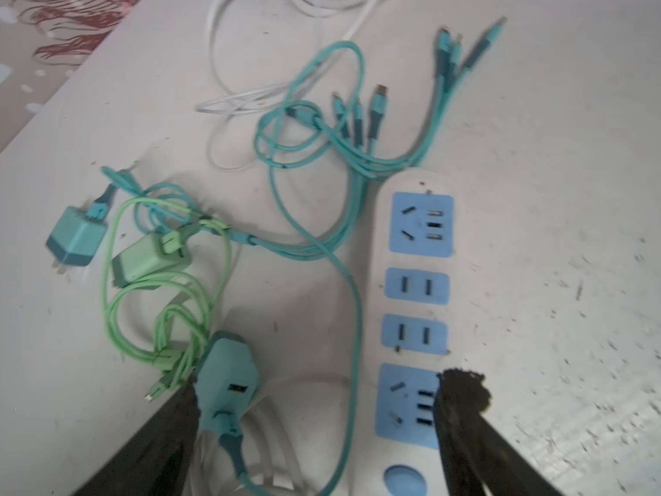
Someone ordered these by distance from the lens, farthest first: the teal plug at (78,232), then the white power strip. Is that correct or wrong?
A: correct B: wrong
A
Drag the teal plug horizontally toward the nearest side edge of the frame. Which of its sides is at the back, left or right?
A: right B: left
A
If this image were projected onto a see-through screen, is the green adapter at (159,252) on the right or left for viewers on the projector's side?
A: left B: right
A
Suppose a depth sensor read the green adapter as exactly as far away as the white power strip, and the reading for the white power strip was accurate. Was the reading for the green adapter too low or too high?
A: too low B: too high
A
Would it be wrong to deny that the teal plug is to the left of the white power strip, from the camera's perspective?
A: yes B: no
A
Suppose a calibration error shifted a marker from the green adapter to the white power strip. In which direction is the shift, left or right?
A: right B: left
A
